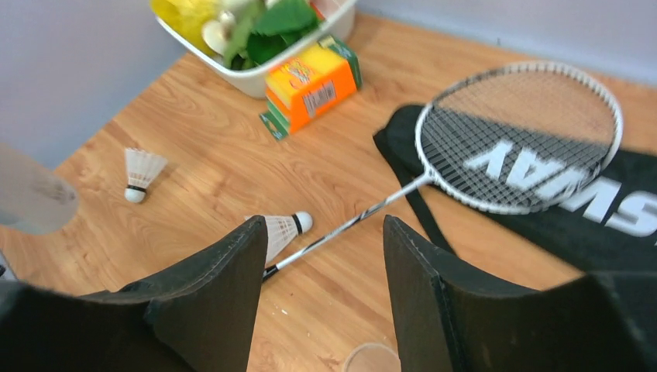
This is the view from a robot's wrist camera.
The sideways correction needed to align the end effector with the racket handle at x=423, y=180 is 5 in right.
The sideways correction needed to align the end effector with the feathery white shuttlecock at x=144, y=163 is 11 in left.
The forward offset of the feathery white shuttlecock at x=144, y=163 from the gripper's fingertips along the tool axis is 10 in.
